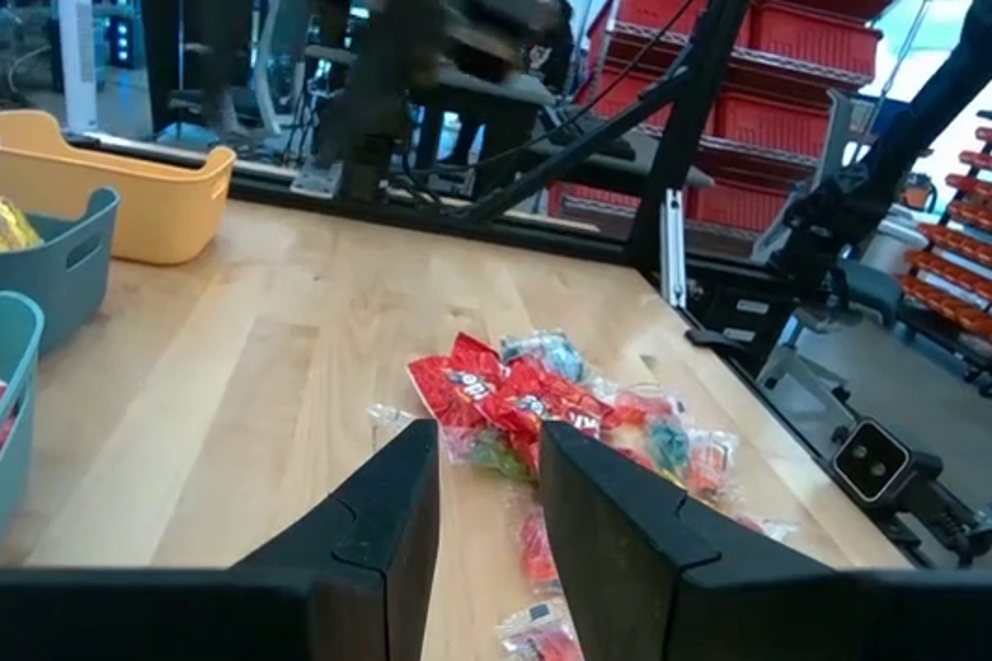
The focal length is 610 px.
If a rail moved the gripper sideways until it reached the yellow packet at 12,233, would it carry the gripper right or left in the camera image? left
With 12 o'clock as straight ahead, which is closer to the direction of the yellow packet at 12,233 for a viewer at the camera looking where it looks: 3 o'clock or 9 o'clock? 9 o'clock
